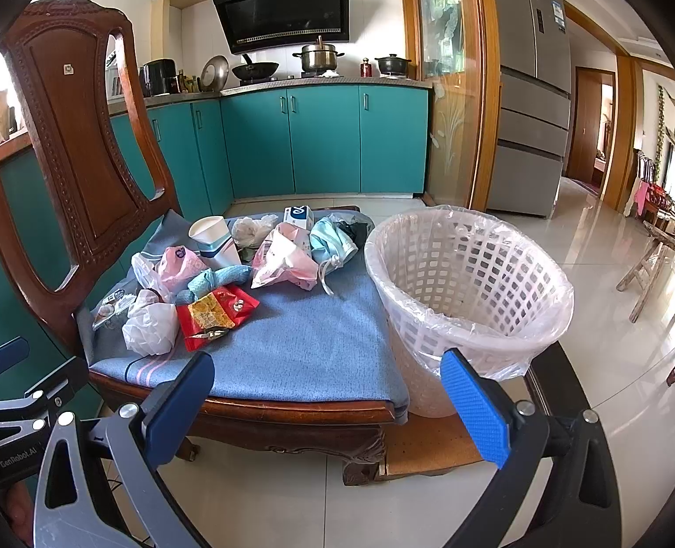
Measured from the camera, the spot at (497, 371) is 0.234m away.
The distance from the camera to the spot at (506, 212) is 1.587m.
Relative to the camera, the spot at (158, 98) sits at a depth of 0.731m.
Looking through the camera, the spot at (272, 268) is about 0.299m away.
The spot at (184, 180) and the spot at (185, 244) differ in depth, and the closer of them is the spot at (185, 244).
From where the picture was taken, the spot at (442, 228) is about 0.416m away.
